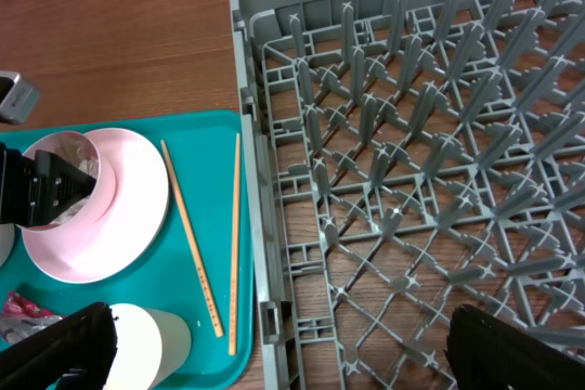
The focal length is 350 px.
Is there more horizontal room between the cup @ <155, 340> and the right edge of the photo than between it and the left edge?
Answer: Yes.
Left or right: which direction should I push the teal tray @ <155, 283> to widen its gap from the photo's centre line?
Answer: Left.
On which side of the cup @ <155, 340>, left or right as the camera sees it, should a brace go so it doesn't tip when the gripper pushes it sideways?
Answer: Left.
